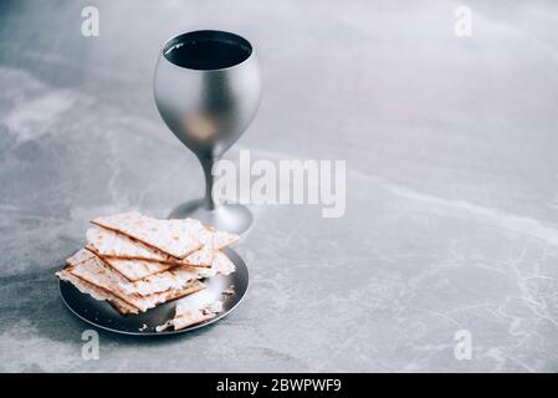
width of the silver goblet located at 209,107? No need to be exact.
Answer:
Approx. 8 cm
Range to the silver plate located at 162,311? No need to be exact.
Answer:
Approx. 96 cm
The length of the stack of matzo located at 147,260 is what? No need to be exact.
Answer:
Approx. 13 cm
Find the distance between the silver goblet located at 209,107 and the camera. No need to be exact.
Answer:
Approx. 101 cm
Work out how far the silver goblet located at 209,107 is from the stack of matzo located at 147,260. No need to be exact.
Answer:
Approx. 13 cm
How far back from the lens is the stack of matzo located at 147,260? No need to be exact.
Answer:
Approx. 96 cm
